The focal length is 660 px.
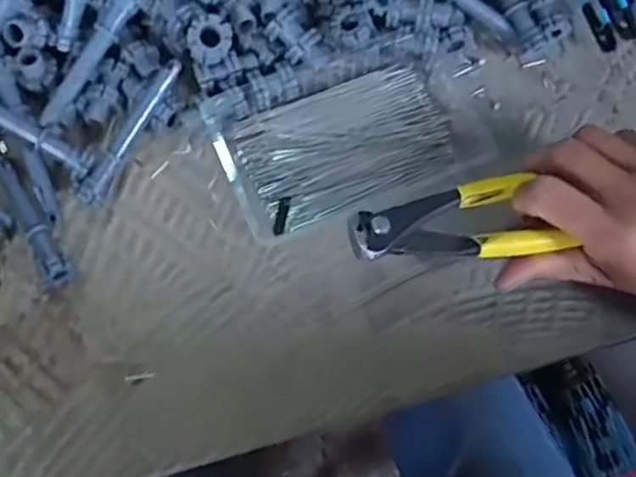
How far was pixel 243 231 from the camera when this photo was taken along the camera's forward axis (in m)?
0.38

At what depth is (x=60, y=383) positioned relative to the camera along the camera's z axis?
1.158 feet

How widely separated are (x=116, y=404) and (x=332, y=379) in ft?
0.38

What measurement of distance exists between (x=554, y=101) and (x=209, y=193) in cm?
22.4

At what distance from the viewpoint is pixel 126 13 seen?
0.37m

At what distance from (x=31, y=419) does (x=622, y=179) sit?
0.32m

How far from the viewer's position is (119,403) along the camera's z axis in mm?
351

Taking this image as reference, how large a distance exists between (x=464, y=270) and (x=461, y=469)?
0.900 ft

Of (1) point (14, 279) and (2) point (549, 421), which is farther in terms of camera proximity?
(2) point (549, 421)

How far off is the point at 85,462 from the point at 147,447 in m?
0.03

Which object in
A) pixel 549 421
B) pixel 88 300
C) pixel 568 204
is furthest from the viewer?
pixel 549 421

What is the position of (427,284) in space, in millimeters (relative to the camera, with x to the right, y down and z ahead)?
(63, 27, 381)

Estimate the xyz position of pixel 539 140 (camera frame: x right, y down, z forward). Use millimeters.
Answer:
(138, -61, 410)

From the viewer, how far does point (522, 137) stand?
404 millimetres

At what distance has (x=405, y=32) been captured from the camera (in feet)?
1.32

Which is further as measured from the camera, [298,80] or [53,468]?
[298,80]

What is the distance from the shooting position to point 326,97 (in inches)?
15.85

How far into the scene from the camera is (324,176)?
0.39 meters

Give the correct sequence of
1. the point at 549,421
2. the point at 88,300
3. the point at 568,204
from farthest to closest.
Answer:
the point at 549,421 > the point at 88,300 > the point at 568,204

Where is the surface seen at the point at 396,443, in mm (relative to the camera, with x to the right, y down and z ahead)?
(75, 196, 631)

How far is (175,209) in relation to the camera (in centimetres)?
38.7

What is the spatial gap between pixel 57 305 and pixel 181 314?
0.226 feet

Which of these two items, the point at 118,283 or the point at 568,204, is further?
the point at 118,283
